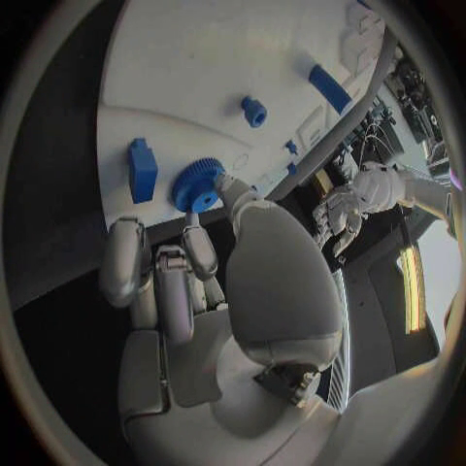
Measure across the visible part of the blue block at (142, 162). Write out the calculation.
True size ≈ 3.3 cm
Opposite edges: (140, 137), (146, 201)
Size in pixels = √((146 − 140)² + (201 − 137)²) = 64 px
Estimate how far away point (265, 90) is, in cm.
7.6
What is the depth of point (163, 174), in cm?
9.9
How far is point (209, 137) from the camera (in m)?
0.096
